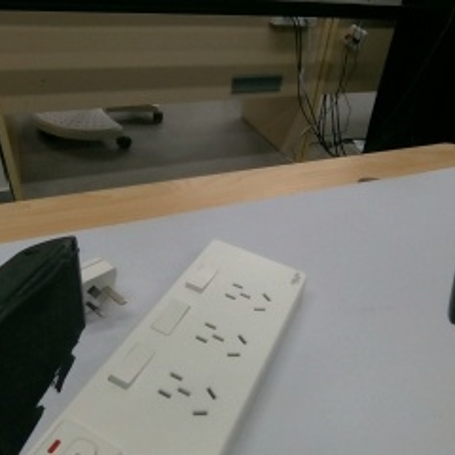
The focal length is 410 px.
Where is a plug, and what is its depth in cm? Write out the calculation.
Pixel: (99, 272)
Edge pixels: (92, 261), (105, 302)
Span in pixels = √((105 - 92)² + (302 - 261)²) = 43 px
Actual span ≈ 3.1 cm
Distance = focal length × actual span / span in pixels = 410 × 3.1 / 43 = 29.6 cm
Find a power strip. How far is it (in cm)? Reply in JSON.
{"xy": [160, 402], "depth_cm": 22.9}
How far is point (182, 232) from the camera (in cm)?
39.4
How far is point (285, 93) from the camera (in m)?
1.621
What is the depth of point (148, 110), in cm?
209.5
